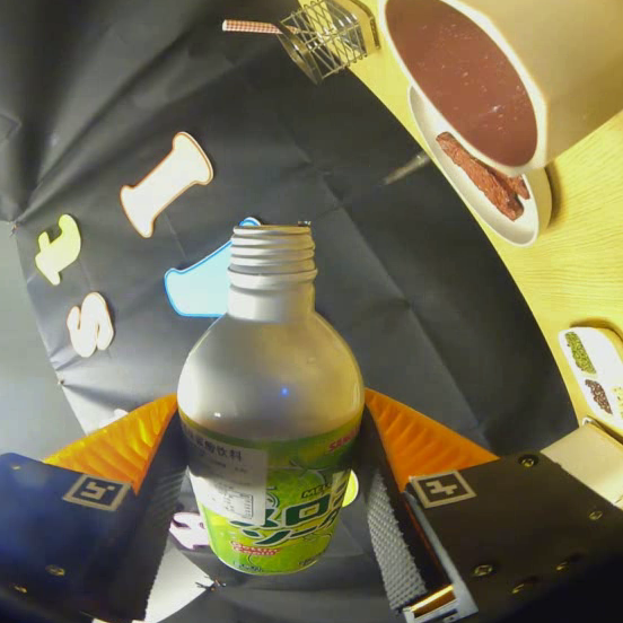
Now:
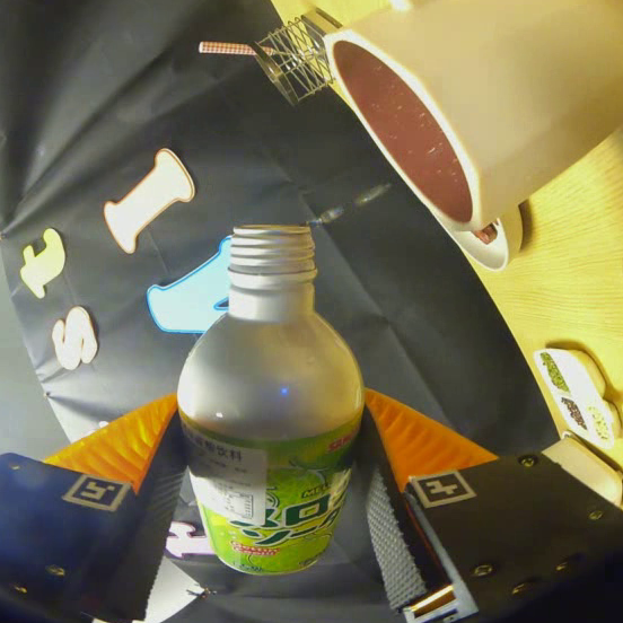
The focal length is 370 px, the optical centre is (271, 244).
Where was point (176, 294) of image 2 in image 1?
[194, 277]
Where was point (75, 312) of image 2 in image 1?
[90, 298]
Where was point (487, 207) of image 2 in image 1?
[552, 139]
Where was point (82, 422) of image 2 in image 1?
[97, 410]
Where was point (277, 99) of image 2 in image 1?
[294, 82]
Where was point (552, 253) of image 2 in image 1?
[580, 226]
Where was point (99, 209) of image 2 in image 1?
[116, 194]
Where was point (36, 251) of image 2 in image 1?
[51, 237]
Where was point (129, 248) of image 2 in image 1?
[146, 233]
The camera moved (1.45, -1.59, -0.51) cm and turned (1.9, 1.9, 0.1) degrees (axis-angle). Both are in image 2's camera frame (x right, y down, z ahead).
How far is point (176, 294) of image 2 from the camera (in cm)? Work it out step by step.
Same point in image 1: (194, 277)
Lens distortion: too large to triangulate
Depth ≈ 76.6 cm
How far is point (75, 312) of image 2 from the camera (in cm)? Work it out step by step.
Same point in image 1: (90, 298)
Lens distortion: too large to triangulate
Depth ≈ 92.7 cm
